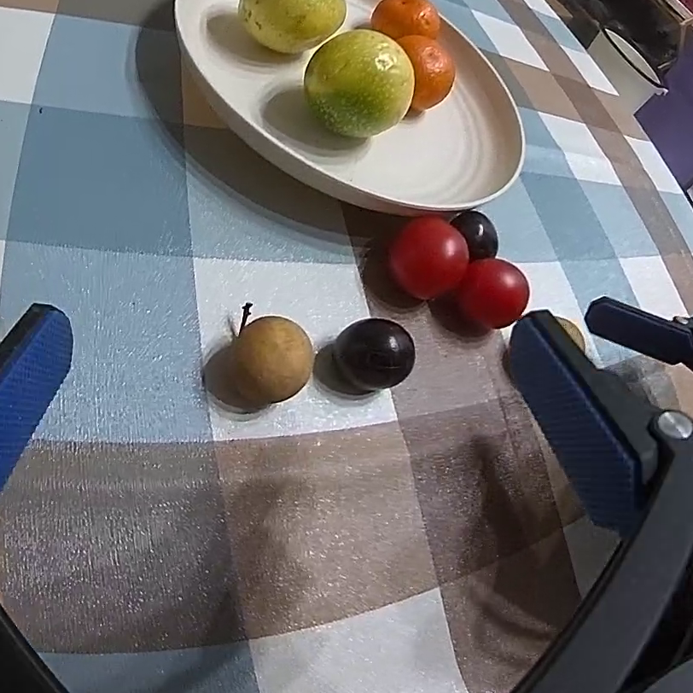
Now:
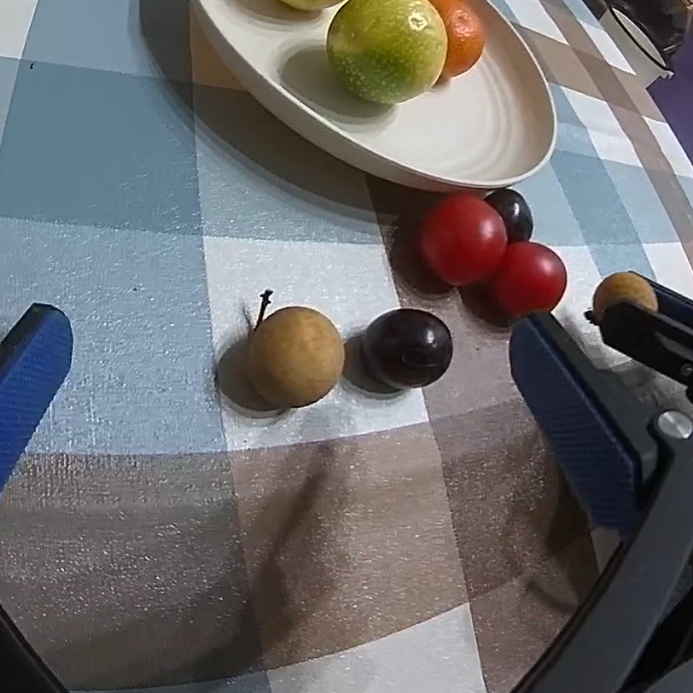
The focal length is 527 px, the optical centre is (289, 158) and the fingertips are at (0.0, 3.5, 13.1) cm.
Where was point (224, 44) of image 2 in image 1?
[209, 89]
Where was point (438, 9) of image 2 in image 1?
[405, 49]
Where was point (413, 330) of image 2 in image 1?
[378, 337]
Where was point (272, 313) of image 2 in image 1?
[251, 322]
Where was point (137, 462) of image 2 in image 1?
[135, 449]
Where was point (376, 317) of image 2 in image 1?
[347, 327]
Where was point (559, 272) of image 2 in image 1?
[521, 286]
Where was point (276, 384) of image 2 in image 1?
[253, 382]
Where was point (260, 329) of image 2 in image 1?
[241, 335]
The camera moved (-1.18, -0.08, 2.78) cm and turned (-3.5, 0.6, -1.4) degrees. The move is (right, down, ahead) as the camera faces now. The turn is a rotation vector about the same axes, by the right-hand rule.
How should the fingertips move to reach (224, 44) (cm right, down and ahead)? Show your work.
Same point in image 1: (209, 89)
Lens distortion: small
Without the rotation = (209, 89) rotated by (3.5, -0.6, 1.4) degrees = (205, 54)
Disparity in x = 205 − 224 = -19 px
Pixels from centre = 205 − 289 = -84 px
Depth = (focal length × move right − pixels from centre × move ahead) ÷ disparity = (527 × (-1.18) − (-84) × 2.78) ÷ (-19) = (-621.86 − (-233.52)) ÷ (-19) = -388.34 ÷ (-19) = 20.4 cm
Right of the camera = (x − centre x) × depth ÷ focal length = (224 − 289) × 20.4 ÷ 527 = -2.5 cm
Down from the camera = (y − centre y) × depth ÷ focal length = (44 − 158) × 20.4 ÷ 527 = -4.4 cm
Offset = (right, down, depth) − fingertips = (-2.5, -4.4, 20.4) − (0.0, 3.5, 13.1) = (-2.5, -7.9, 7.3) cm
If I closed now, would that point be between the fingertips? no
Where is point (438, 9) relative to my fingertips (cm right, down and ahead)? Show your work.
Same point in image 1: (405, 49)
Lens distortion: too large to triangulate
Estimated depth ≈ 28.9 cm
Right of the camera ≈ 8.6 cm
Down from the camera ≈ -8.6 cm
Offset = (right, down, depth) − fingertips = (8.6, -8.6, 28.9) − (0.0, 3.5, 13.1) = (8.6, -12.1, 15.8) cm
If I closed now, would that point be between the fingertips? no
